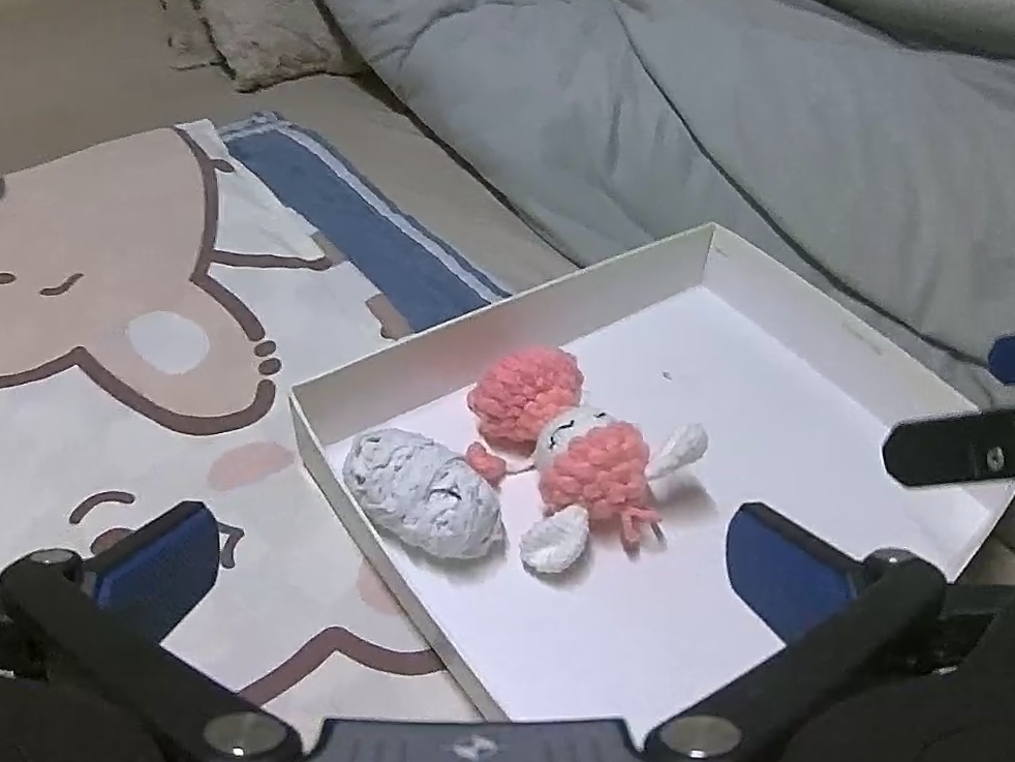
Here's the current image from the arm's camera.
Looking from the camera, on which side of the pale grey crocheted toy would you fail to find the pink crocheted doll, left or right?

left

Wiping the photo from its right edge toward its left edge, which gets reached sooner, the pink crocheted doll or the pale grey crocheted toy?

the pink crocheted doll

